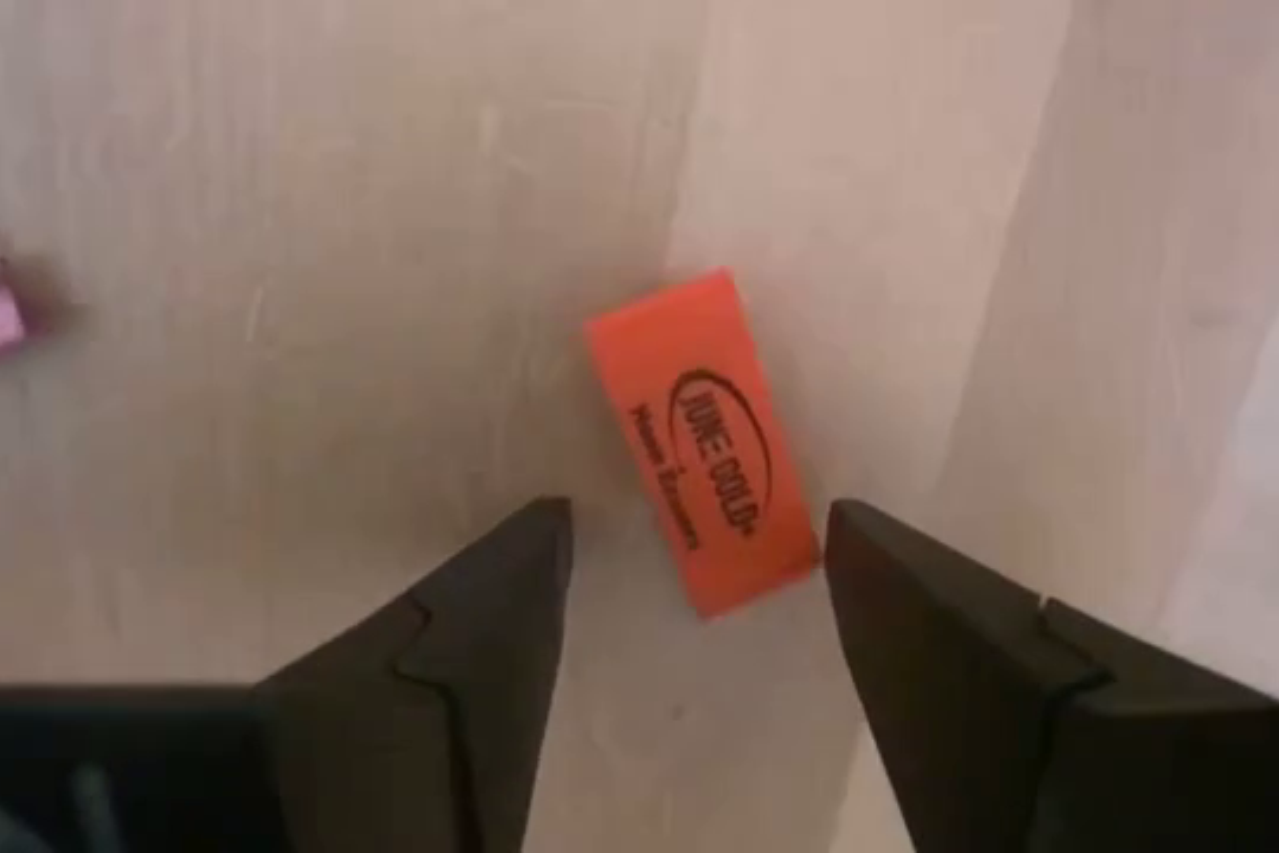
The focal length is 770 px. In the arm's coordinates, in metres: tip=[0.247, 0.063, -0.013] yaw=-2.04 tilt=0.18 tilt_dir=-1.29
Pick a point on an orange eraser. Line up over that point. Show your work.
Orange eraser: at (697, 444)
Where the gripper would land: (693, 555)
Offset right in the image ≈ -0.001 m
Offset up in the image ≈ 0.018 m
Image right, in the arm's axes = (cos(yaw), sin(yaw)) = (cos(-2.04), sin(-2.04)) = (-0.452, -0.892)
Image up, in the arm's axes = (-sin(yaw), cos(yaw)) = (0.892, -0.452)
Move = offset right × image right + offset up × image up = -0.001 × (-0.452, -0.892) + 0.018 × (0.892, -0.452) = (0.017, -0.007) m
Target = tip + move = (0.247, 0.063) + (0.017, -0.007) = (0.264, 0.056) m
Length of the move = √(0.017² + (-0.007)²) = 0.018 m
Lined up already (within 0.02 m)? 0.018 < 0.02, so yes
